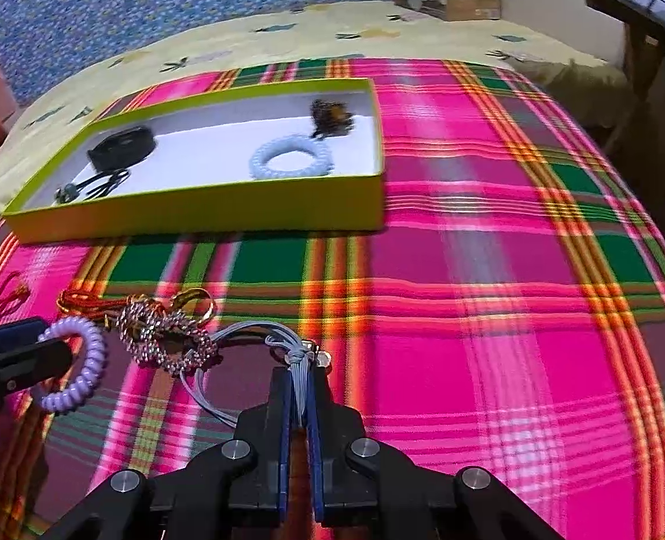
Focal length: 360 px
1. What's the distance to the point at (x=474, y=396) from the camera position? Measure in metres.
0.120
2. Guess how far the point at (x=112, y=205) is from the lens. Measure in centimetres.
17.2
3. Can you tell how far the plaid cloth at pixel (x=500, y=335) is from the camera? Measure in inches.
5.4
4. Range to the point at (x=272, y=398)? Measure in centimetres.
9.8
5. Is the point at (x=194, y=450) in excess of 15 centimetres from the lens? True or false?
false
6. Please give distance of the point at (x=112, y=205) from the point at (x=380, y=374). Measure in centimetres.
16.7
